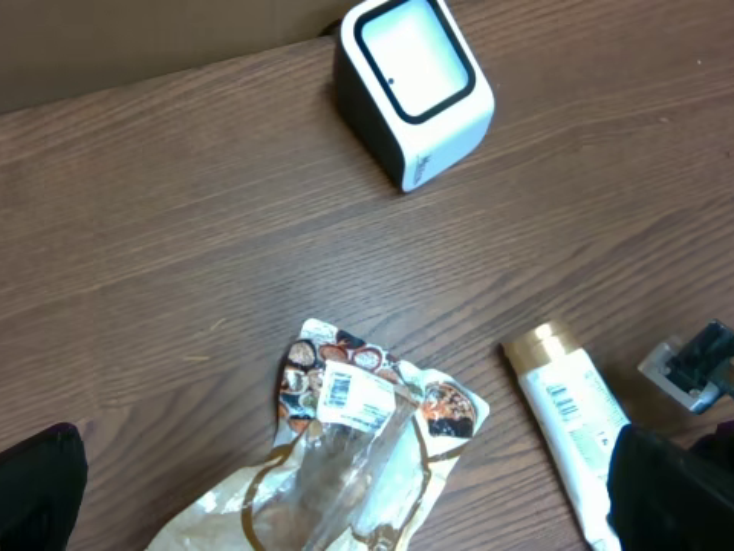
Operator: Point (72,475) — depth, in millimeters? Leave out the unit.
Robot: 87
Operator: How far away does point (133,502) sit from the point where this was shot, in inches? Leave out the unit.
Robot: 12.5
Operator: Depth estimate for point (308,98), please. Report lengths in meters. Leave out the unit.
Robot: 0.422
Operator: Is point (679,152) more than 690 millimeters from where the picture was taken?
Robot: No.
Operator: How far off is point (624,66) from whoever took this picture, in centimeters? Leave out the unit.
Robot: 48.1
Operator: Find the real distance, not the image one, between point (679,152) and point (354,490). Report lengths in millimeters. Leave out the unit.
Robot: 409
